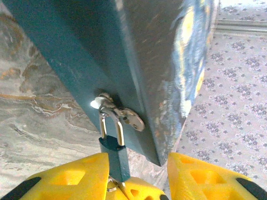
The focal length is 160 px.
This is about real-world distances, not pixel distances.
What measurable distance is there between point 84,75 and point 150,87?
0.126 ft

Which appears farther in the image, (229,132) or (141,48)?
(229,132)

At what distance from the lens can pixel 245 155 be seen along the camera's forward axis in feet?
1.82

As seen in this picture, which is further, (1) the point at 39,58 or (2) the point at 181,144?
(2) the point at 181,144

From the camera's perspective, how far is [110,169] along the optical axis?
0.10 m

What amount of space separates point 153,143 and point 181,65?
0.193 feet

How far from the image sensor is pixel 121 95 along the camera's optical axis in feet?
0.29

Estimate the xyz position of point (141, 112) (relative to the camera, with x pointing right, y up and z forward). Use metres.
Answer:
(0.005, -0.007, 0.090)

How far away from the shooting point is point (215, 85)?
639mm

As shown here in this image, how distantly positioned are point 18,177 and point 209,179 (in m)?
0.13

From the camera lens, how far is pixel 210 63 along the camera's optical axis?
66.5cm

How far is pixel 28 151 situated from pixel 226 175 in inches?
4.93

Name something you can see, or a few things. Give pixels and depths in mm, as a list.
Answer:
- padlock (114, 152): 98 mm
- hasp (127, 117): 99 mm

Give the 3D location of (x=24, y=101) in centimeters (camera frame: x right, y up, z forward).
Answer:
(-7.0, -0.1, 10.6)

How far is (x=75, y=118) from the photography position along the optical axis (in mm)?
148

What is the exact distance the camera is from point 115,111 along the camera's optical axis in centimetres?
9.8

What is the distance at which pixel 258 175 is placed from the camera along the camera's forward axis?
531 mm

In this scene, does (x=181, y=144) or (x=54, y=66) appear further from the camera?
(x=181, y=144)
